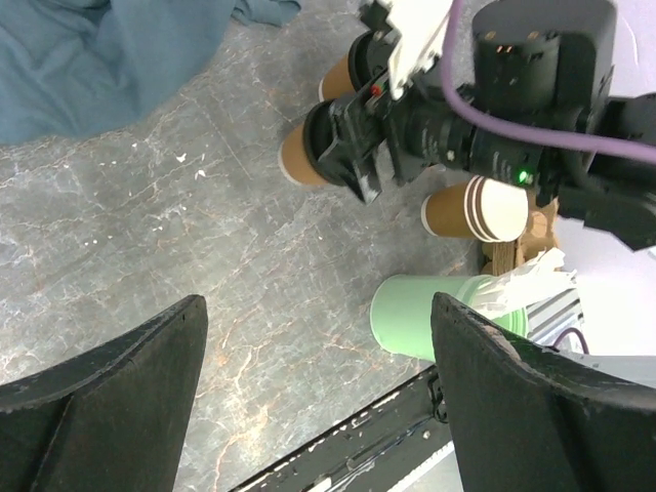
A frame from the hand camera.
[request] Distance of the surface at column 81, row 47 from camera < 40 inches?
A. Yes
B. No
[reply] A
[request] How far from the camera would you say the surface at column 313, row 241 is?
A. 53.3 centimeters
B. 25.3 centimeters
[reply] A
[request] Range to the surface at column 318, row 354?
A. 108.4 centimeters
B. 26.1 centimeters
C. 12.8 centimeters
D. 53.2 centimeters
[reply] D
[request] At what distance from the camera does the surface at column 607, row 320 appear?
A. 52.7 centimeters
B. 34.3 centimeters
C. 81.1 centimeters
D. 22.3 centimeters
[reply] C
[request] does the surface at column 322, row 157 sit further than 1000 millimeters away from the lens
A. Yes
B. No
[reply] B
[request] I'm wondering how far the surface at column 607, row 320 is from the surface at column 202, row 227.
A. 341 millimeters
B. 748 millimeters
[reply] B
